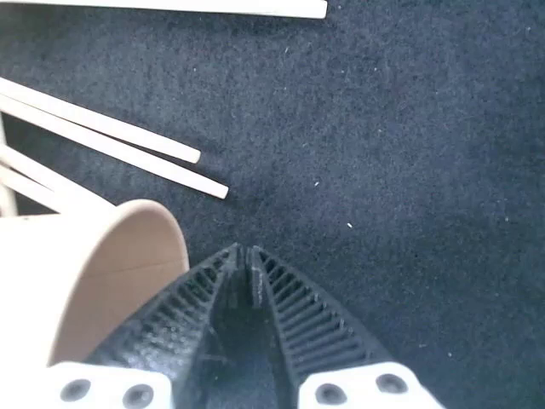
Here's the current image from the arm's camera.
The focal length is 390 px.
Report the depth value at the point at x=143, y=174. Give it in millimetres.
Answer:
155 mm
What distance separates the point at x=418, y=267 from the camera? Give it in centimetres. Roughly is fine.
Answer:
15 cm
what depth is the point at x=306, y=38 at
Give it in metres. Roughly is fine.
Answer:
0.15 m
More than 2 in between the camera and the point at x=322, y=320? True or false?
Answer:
True
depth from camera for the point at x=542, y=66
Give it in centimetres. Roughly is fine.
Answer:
15 cm
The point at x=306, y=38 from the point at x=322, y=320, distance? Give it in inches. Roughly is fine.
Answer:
4 in
